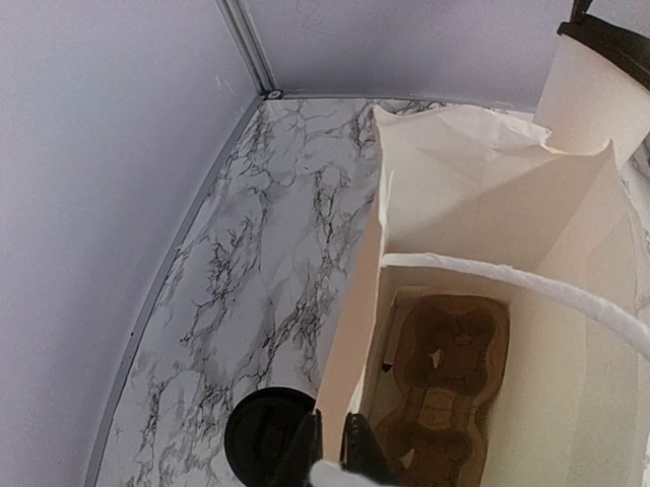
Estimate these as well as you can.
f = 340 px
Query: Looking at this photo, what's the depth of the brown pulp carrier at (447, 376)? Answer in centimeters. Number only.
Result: 29
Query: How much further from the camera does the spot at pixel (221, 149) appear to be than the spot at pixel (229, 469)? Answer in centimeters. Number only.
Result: 25
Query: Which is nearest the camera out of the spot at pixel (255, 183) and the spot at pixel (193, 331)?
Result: spot at pixel (193, 331)
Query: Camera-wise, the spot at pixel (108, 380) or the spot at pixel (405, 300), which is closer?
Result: spot at pixel (405, 300)
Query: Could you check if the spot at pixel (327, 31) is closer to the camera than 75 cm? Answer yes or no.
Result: yes
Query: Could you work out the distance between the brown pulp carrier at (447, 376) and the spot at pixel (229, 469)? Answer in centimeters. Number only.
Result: 26
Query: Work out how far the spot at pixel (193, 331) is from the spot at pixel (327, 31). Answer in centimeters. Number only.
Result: 54
